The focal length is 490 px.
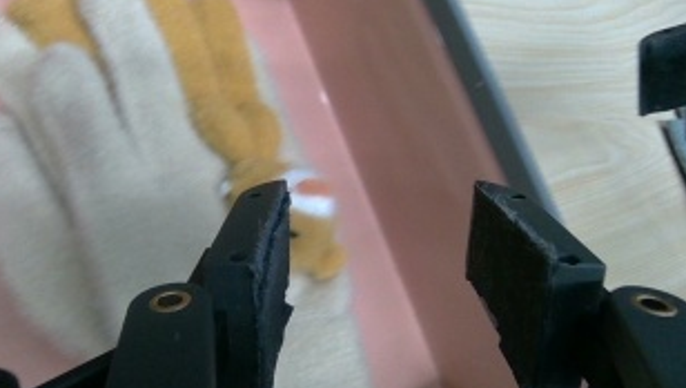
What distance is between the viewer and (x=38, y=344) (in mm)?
162

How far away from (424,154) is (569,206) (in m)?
0.152

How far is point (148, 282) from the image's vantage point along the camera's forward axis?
0.137 meters

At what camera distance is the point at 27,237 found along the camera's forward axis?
14.8 cm

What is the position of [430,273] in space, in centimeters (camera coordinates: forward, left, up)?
(21.0, -3.8, -3.4)

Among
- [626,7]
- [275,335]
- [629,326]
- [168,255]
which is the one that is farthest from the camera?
[626,7]

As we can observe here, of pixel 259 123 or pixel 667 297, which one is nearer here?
pixel 667 297

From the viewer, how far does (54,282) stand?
0.474 feet

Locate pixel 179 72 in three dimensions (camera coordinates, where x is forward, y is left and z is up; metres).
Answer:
(0.181, 0.062, 0.046)

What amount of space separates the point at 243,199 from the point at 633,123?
0.362 m

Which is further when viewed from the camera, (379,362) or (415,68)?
(379,362)

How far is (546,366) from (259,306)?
0.149 ft

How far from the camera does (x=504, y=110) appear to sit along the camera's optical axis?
0.165 m

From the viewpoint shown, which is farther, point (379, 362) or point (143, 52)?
point (379, 362)

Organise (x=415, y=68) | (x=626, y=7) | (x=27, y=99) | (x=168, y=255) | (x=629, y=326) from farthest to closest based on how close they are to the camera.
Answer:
(x=626, y=7) → (x=415, y=68) → (x=27, y=99) → (x=168, y=255) → (x=629, y=326)

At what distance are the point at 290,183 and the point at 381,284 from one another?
83mm

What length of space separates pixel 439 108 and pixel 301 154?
0.225 feet

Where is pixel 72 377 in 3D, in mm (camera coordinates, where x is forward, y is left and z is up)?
(61, 34, -23)

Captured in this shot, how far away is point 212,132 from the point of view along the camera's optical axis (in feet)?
0.566

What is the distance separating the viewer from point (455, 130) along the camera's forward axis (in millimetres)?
181

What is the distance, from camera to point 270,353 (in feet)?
0.262

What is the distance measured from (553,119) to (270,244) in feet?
0.949

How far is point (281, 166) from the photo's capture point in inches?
6.93
